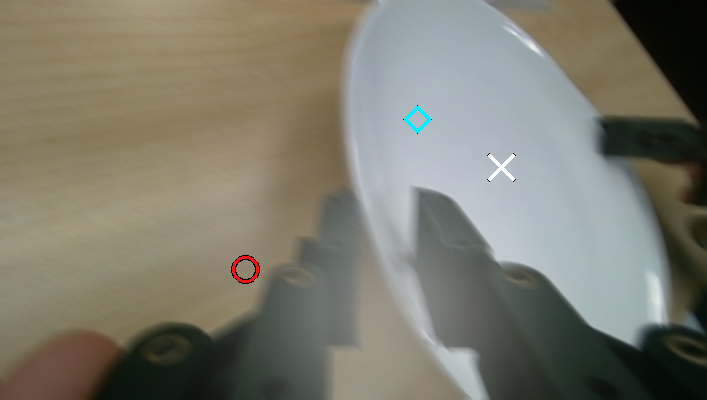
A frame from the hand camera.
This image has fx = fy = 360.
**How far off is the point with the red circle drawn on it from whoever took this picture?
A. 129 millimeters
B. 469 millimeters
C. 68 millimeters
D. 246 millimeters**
A

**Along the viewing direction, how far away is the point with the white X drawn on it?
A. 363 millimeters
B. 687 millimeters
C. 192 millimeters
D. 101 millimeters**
C

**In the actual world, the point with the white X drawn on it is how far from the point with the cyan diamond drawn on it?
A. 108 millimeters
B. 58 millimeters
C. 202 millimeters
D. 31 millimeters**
B

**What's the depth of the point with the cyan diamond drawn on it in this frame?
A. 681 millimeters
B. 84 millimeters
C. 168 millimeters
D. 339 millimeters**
C

